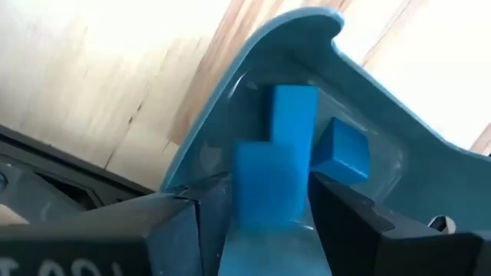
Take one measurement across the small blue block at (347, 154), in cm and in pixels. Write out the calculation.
Actual span ≈ 3.2 cm
Opposite edges: (318, 141), (369, 164)
Span in the image = √((369 - 318)² + (164 - 141)²) = 56 px
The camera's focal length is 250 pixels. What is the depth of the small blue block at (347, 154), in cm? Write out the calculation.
Distance = focal length × actual span / span in the image = 250 × 3.2 / 56 = 14.3 cm
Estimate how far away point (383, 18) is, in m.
0.14
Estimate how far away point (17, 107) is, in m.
0.12
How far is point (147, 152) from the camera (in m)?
0.14
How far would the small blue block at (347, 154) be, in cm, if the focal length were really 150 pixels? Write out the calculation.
Distance = focal length × actual span / span in the image = 150 × 3.2 / 56 = 8.6 cm
